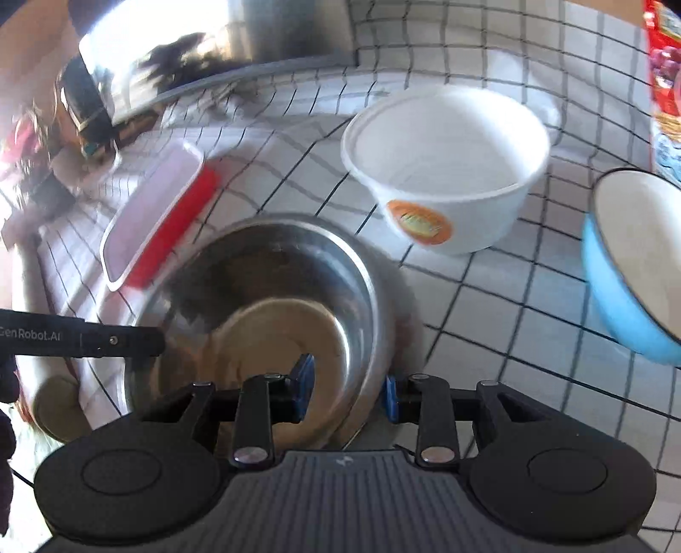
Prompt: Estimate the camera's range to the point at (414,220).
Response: 21.0cm

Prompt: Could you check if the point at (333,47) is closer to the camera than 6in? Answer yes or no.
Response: no

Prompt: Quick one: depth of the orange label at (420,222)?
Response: 20.9cm

